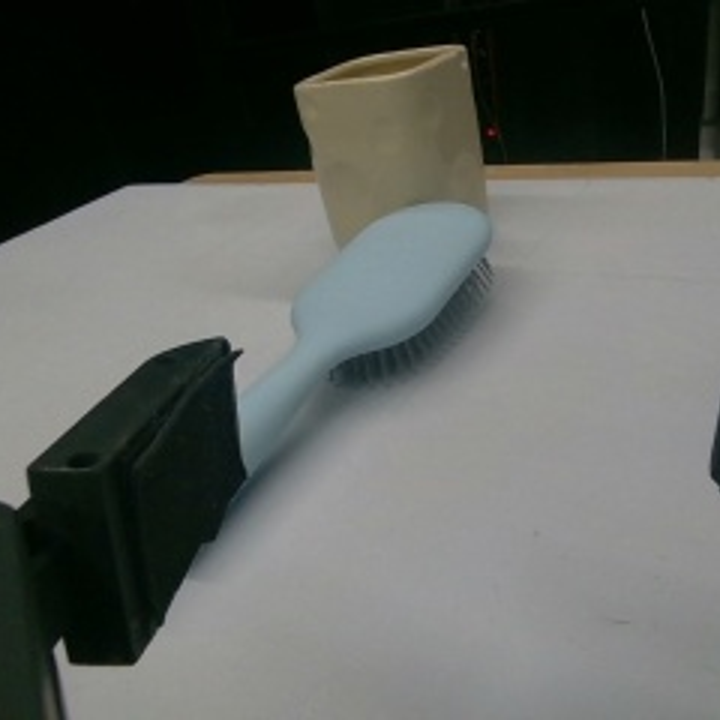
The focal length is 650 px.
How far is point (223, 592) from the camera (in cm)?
20.1
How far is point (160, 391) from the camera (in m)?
0.08
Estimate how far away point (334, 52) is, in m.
1.53
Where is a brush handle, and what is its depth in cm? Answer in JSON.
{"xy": [274, 397], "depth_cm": 24.2}
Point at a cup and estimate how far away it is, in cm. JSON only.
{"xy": [388, 115], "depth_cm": 32.8}
